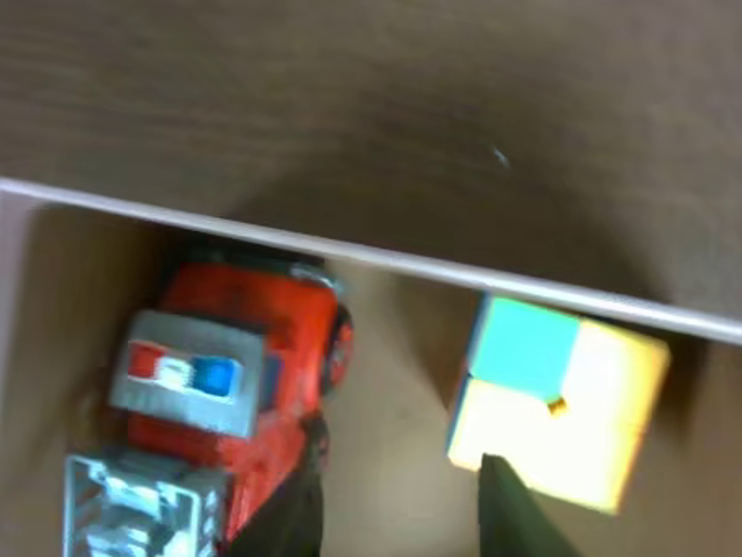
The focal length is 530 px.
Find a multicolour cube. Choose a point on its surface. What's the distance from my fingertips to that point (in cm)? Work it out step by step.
Where the fingertips would meet: at (383, 488), depth ≈ 9.5 cm
Multicolour cube: at (559, 390), depth ≈ 15.1 cm
Ahead = object depth - fingertip depth = 15.1 - 9.5 = 5.6 cm
Right of the fingertips ≈ 5.0 cm
Down from the fingertips ≈ -0.7 cm
Straight-line distance = sqrt(ahead^2 + right^2 + down^2) = sqrt(5.6^2 + 5.0^2 + (-0.7)^2) = 7.5 cm
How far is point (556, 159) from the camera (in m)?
0.20
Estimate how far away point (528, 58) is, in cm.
19.9
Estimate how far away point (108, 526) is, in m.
0.14
